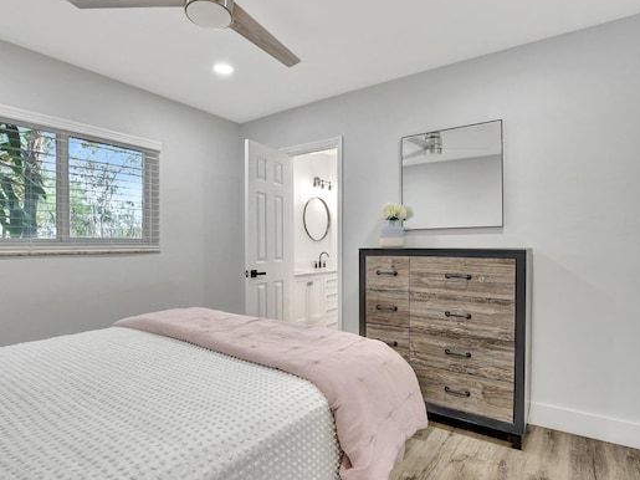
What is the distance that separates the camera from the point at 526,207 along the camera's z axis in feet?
7.91

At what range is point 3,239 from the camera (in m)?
2.45

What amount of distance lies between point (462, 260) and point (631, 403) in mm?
1273

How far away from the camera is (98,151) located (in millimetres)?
2981

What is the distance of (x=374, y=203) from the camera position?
3097mm

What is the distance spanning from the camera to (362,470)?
3.59 feet

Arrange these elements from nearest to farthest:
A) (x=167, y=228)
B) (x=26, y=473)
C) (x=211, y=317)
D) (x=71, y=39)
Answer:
(x=26, y=473) < (x=211, y=317) < (x=71, y=39) < (x=167, y=228)

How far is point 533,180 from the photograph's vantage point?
2.39 metres

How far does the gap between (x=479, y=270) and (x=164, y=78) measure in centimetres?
284

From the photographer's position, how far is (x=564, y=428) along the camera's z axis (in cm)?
222

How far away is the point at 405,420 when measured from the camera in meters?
1.40

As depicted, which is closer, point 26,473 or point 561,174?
point 26,473

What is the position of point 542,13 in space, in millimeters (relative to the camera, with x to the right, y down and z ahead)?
(1315, -1334, 2112)

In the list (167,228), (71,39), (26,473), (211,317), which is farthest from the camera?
(167,228)

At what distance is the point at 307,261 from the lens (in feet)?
16.0

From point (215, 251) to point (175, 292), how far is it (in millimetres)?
594

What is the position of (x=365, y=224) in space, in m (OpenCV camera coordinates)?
(0.41, -0.13, 3.14)

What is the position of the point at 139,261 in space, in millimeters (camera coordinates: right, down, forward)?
(-1569, 195, 3152)

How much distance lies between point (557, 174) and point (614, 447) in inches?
66.1

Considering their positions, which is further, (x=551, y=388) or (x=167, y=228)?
(x=167, y=228)

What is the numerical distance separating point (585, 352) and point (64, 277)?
363 centimetres

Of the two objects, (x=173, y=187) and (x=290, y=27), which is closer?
(x=290, y=27)

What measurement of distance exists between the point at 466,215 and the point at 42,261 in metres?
3.09
